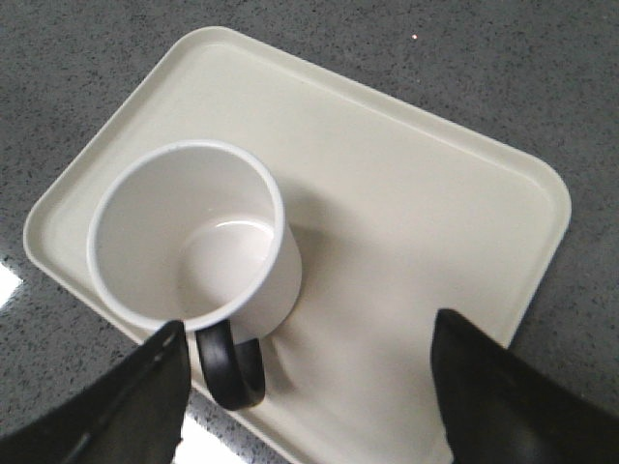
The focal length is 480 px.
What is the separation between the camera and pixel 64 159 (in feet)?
1.175

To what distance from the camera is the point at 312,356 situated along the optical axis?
274 millimetres

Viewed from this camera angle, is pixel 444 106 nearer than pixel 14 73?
Yes

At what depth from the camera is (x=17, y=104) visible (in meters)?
0.385

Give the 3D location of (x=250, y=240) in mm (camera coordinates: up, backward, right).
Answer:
(-13, -309, -37)

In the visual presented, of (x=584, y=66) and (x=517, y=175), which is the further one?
(x=584, y=66)

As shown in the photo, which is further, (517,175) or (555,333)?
(517,175)

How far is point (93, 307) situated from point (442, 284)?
21.5 centimetres

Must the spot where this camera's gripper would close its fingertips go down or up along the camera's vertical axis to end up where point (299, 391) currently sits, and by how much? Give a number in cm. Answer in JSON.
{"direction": "down", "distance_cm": 6.4}

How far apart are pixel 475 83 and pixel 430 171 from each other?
7.7 centimetres

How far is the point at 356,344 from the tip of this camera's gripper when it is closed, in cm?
16.3

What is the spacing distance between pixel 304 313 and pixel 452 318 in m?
0.183

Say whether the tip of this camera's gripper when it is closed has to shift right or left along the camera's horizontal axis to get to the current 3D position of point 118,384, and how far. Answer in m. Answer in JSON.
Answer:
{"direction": "left", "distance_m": 0.036}

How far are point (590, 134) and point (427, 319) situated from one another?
16.0 centimetres

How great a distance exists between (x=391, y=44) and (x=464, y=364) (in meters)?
0.308

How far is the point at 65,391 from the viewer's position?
0.944 feet

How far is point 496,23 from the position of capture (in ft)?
1.147

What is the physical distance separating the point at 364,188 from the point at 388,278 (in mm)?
63

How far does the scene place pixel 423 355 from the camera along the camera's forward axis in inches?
10.43

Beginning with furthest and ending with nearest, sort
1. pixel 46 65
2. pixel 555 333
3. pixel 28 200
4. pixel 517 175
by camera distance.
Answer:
1. pixel 46 65
2. pixel 28 200
3. pixel 517 175
4. pixel 555 333

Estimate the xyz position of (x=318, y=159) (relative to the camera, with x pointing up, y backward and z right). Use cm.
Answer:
(4.2, -32.4, 0.8)

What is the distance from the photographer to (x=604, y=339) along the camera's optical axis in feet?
0.842

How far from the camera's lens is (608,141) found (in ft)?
0.986

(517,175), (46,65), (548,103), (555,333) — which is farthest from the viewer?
(46,65)

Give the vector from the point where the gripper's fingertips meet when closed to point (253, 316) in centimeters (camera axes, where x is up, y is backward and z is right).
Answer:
(-1.4, -11.3, -2.8)

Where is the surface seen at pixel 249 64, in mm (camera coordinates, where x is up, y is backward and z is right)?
(120, -365, -44)

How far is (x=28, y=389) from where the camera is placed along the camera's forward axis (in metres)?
0.291
